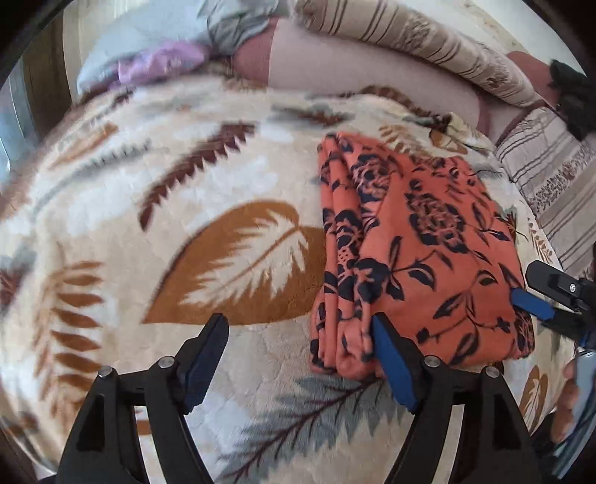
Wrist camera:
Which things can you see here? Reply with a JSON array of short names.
["folded orange floral cloth", "cream leaf-print blanket", "pink bolster", "striped cushions", "crumpled purple item", "black and blue gripper jaws"]
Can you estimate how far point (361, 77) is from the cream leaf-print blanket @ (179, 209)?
~491 mm
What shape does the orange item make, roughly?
Roughly rectangular
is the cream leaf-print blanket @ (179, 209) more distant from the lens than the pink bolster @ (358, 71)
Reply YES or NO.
NO
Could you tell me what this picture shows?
A folded orange cloth with black flowers lies on a leaf-patterned bed cover, with cushions behind it and gripper jaws in front.
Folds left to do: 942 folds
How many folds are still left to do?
There are 942 folds left to do.
